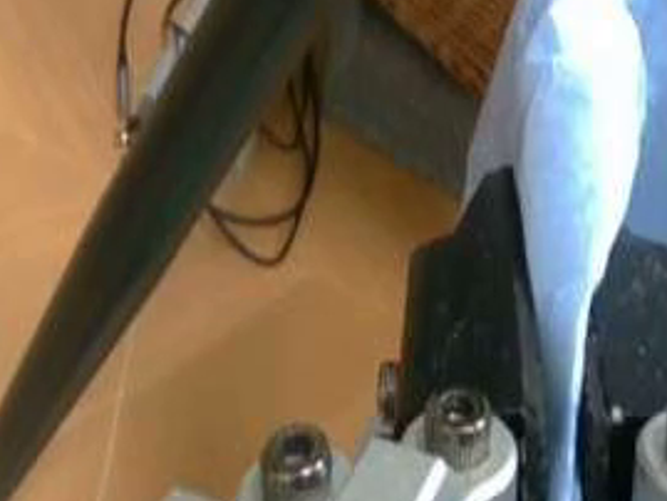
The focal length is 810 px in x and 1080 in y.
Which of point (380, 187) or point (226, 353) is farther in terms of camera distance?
point (380, 187)

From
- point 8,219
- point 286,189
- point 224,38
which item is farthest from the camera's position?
point 286,189

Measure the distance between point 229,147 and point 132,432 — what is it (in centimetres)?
51.1

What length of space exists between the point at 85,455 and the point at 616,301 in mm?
822

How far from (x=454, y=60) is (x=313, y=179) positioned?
0.26 m

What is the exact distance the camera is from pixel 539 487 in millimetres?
94

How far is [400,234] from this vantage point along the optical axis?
1194 millimetres

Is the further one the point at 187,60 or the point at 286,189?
the point at 286,189

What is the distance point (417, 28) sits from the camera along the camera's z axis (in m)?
1.19

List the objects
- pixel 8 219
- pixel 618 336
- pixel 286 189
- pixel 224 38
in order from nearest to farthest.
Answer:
pixel 618 336, pixel 224 38, pixel 8 219, pixel 286 189

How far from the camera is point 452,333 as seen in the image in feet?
0.34

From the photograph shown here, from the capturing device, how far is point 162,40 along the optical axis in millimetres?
1130

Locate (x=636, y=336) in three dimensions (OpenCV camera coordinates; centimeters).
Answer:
(4.0, 0.8, 9.9)

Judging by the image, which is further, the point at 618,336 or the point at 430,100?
the point at 430,100

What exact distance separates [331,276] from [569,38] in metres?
1.00

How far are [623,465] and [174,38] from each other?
1.06m

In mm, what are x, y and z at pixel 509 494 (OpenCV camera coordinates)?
(20, 20, 86)

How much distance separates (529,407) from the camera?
0.09m

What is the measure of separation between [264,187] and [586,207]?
1020 mm

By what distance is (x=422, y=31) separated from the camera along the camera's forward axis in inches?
46.78

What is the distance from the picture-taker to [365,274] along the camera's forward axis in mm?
1137

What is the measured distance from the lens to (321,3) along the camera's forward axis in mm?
388

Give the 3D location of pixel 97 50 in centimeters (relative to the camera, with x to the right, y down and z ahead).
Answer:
(-29.1, -19.1, 106.9)
